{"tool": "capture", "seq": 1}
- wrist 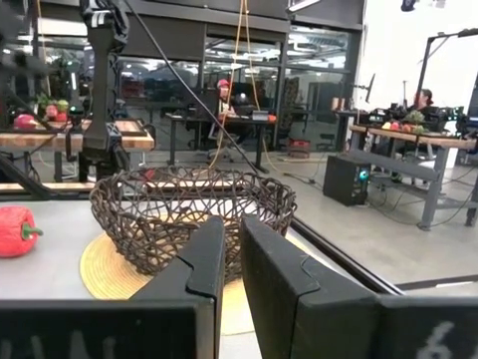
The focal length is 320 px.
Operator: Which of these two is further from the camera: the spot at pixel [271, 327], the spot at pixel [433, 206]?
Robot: The spot at pixel [433, 206].
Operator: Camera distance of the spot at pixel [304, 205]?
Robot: 3.49 meters.
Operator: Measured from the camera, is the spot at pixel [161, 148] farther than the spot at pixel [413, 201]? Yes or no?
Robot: Yes.
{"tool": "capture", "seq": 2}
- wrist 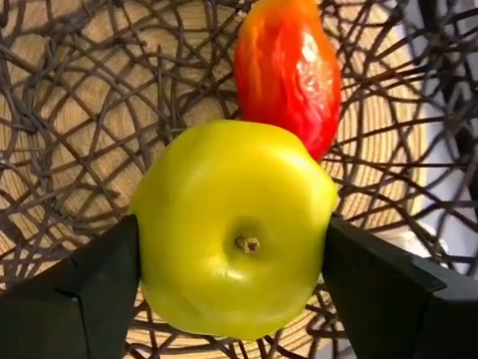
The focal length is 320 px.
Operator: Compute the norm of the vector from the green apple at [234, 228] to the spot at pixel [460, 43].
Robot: 0.17 meters.
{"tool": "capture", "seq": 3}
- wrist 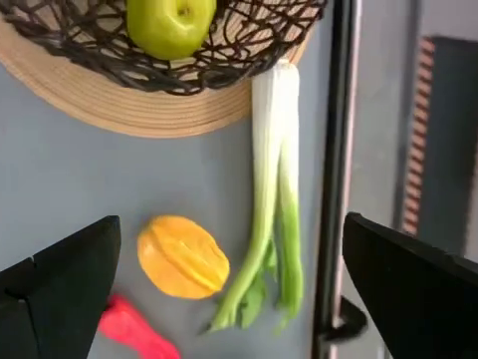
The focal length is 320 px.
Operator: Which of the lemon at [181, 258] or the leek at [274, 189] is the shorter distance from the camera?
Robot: The lemon.
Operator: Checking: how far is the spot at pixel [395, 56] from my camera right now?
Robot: 1.51 meters.
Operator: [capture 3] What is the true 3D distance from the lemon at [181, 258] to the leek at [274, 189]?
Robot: 0.13 meters.
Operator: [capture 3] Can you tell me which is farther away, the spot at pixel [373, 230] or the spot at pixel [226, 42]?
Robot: The spot at pixel [226, 42].
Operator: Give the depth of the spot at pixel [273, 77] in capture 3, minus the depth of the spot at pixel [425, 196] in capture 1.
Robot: -2.96 meters.
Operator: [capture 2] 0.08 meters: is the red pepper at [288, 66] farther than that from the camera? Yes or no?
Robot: Yes.
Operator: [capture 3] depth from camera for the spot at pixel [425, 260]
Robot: 0.08 meters.
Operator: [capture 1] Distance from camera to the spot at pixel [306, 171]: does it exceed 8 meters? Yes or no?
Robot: No.
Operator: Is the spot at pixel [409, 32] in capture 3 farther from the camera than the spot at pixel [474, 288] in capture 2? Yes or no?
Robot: Yes.
